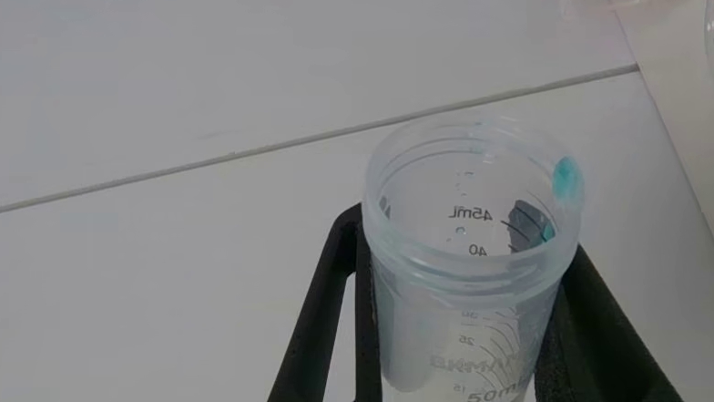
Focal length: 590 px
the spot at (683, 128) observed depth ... 0.36 m.
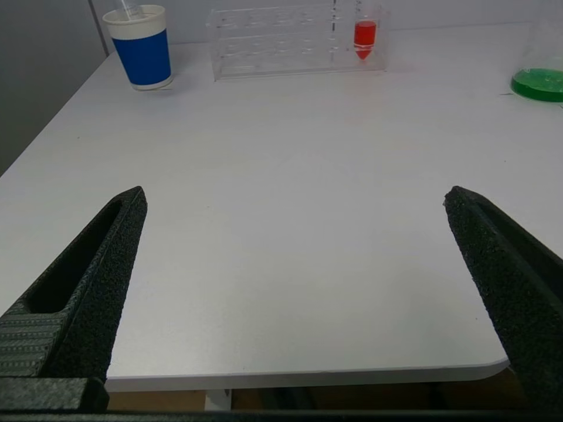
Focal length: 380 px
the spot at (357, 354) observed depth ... 0.22 m.
